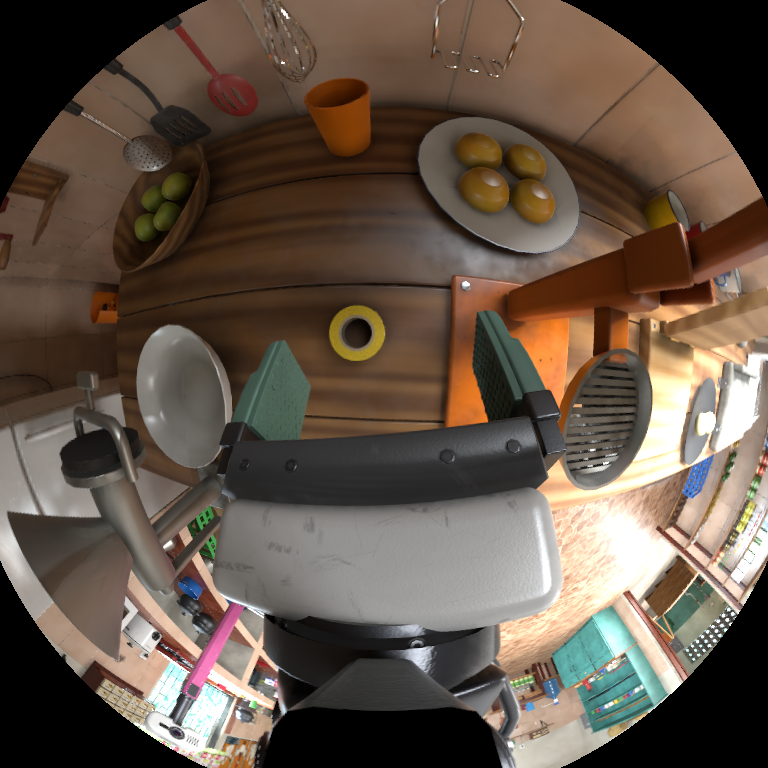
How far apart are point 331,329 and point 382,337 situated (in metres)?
0.058

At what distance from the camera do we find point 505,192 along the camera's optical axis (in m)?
0.228

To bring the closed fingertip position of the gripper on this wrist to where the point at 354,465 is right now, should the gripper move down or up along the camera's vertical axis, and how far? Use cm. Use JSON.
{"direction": "down", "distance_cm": 3.8}

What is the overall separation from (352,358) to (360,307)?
0.058m

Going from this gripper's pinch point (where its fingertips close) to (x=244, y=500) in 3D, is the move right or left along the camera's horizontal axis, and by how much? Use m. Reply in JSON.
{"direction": "left", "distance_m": 0.042}

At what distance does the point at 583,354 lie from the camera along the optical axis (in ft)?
0.937

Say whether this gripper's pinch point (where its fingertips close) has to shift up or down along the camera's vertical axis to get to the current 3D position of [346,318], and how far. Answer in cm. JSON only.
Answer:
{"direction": "up", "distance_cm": 5.6}

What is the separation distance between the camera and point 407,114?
0.233 metres

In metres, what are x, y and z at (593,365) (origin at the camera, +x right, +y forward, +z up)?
(0.122, 0.113, 0.011)

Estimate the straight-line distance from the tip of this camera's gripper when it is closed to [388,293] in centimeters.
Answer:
18.0

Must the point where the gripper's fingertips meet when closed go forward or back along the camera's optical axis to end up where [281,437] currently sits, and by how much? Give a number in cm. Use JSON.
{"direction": "back", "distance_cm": 2.2}

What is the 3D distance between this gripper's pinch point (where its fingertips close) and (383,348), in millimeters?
169

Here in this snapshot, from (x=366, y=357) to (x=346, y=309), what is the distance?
0.058 meters

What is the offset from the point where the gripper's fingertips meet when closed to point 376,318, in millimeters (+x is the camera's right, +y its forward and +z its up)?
(-8, 143, 56)

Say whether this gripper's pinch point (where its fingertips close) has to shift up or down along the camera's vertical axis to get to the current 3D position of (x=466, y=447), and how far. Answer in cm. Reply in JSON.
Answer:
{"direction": "down", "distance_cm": 3.3}

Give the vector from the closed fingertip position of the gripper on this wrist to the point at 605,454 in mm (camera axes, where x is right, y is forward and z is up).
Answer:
(164, 3, -68)

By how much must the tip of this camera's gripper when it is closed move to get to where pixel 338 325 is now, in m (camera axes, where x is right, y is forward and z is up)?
(-0.050, 0.146, 0.049)

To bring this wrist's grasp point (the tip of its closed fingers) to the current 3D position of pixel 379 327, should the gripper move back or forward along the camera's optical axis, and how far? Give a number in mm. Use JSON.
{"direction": "forward", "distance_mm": 145}

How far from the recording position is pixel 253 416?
0.092 metres

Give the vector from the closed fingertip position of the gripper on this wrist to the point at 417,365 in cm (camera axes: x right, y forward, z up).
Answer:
(4.0, 16.9, 0.5)
